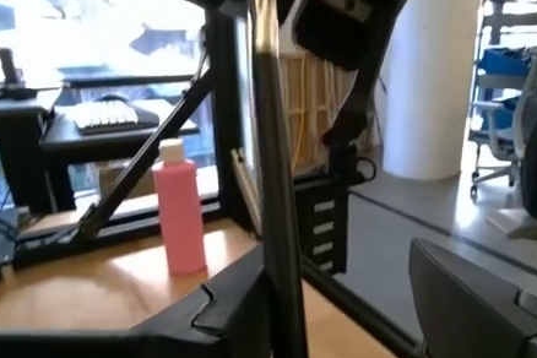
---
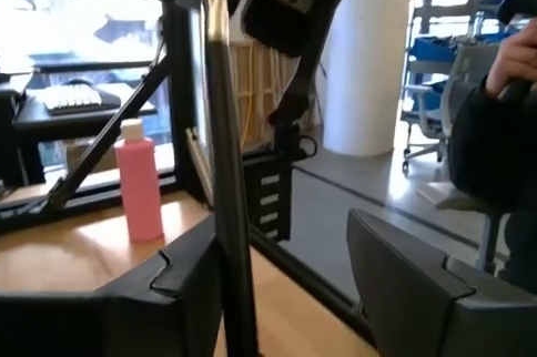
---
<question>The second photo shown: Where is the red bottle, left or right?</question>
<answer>left</answer>
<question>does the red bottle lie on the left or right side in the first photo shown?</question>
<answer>left</answer>
